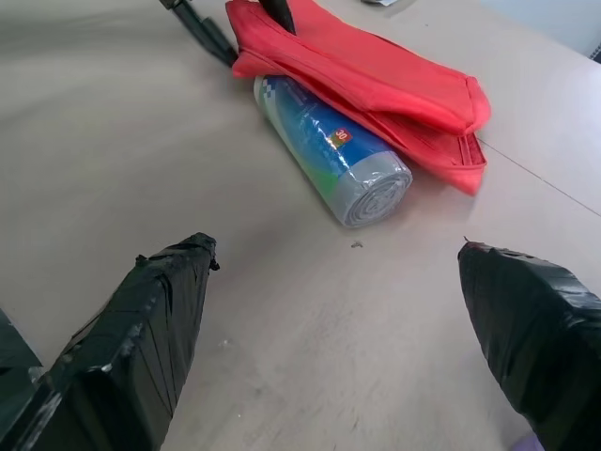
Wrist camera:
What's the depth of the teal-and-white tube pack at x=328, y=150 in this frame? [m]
Depth: 0.235 meters.
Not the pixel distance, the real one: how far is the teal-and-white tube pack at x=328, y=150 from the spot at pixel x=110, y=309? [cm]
Roughly 19.0 centimeters.
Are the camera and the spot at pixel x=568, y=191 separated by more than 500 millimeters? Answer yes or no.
No.
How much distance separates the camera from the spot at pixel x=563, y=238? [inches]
That's 11.2 inches.
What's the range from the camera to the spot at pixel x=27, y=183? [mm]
Around 228 millimeters.
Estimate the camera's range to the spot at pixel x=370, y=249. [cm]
Around 24.2 centimeters.
